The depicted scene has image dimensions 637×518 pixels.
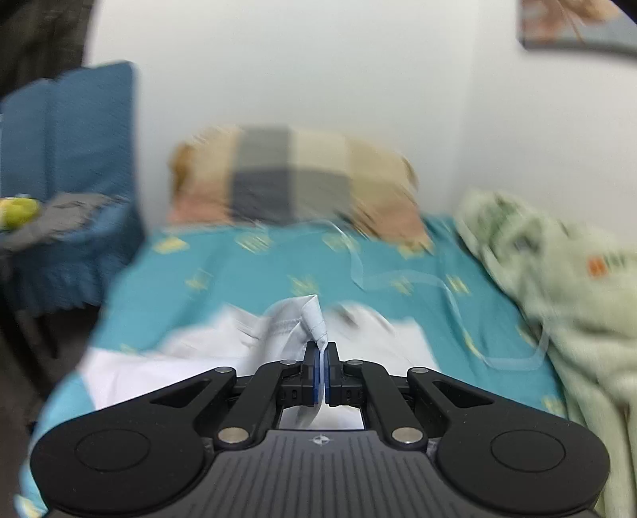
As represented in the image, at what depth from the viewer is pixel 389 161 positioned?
89.0cm

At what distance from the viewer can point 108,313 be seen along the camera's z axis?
0.38 m

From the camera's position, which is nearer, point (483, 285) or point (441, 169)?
point (483, 285)

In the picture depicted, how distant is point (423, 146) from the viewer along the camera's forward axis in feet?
3.51

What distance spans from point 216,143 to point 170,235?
33.5 centimetres

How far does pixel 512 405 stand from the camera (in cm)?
6.3

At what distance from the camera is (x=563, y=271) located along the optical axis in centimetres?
39.2

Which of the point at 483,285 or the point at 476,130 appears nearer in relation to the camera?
the point at 483,285

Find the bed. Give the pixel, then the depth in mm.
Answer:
[239,271], 513 mm

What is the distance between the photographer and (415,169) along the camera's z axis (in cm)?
110.9

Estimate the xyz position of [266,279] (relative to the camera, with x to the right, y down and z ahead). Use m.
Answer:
(-0.095, 0.000, 0.504)

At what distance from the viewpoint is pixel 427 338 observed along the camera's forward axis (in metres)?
0.43

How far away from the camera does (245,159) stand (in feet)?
2.45

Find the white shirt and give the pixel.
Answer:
(319,318)

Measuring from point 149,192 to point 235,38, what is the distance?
2.109 ft

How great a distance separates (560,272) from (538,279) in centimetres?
6.3

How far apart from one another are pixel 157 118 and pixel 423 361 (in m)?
1.08

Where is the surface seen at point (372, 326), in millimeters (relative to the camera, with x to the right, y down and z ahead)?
(65, 61, 377)

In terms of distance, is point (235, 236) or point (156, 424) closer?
point (156, 424)
